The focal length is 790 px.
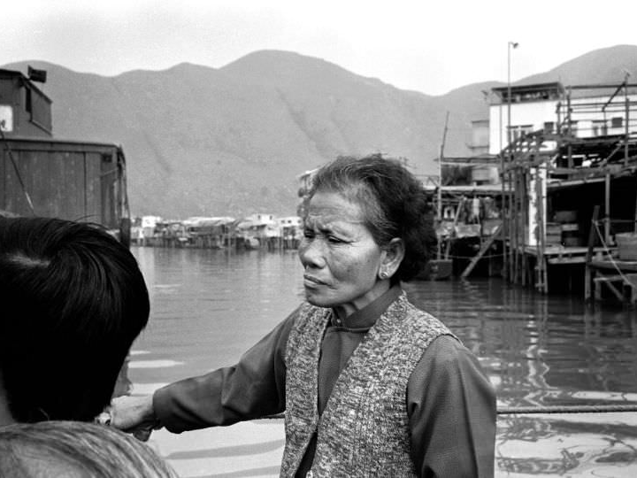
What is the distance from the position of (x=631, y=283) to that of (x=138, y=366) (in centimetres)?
1019

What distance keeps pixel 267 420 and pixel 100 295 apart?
7.54 m

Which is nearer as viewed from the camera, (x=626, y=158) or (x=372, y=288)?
(x=372, y=288)

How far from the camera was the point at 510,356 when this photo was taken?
1386cm

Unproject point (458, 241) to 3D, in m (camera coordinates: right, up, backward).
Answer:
(6.18, -0.10, -34.91)

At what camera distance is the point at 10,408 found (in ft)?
4.46

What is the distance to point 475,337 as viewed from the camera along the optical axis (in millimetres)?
16342

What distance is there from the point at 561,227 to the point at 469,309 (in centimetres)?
572

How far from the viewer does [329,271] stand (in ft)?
7.16

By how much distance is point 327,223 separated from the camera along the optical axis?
2191mm

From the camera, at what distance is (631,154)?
2504 cm

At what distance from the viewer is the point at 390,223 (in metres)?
2.21

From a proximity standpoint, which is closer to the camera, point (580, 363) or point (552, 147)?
point (580, 363)

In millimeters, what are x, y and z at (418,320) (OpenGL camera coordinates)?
(262, -214, -2070)

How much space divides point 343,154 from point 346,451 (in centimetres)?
88

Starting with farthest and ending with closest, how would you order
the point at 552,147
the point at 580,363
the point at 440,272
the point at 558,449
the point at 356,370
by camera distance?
1. the point at 552,147
2. the point at 440,272
3. the point at 580,363
4. the point at 558,449
5. the point at 356,370

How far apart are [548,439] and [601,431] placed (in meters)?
0.66

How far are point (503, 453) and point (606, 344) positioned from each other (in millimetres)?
7681

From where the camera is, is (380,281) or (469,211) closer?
(380,281)

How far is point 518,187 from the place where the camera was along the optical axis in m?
25.3

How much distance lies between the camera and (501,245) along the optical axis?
1385 inches

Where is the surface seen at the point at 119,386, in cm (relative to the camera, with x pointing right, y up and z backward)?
(-277, -205, -1111)

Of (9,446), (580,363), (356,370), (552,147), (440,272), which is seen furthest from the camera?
(552,147)
